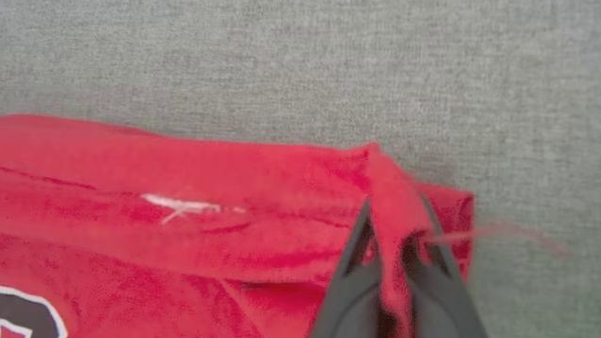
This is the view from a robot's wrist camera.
[INFO] farther target (the spot at pixel [592, 191], the spot at pixel [120, 107]): The spot at pixel [120, 107]
[INFO] distance between the spot at pixel [120, 107] and the spot at pixel [195, 191]: 5.8 centimeters
[INFO] distance from the spot at pixel [174, 241] to the spot at pixel [241, 334]: 3.8 centimeters
[INFO] true distance the spot at pixel [107, 264] to the spot at pixel [592, 191]: 16.6 centimeters
[INFO] range to the spot at pixel [107, 264]: 18.2 centimeters
[INFO] farther of the spot at pixel [93, 209] and the spot at pixel [241, 334]: The spot at pixel [93, 209]
[INFO] estimated depth of the spot at pixel [174, 241]: 16.4 centimeters
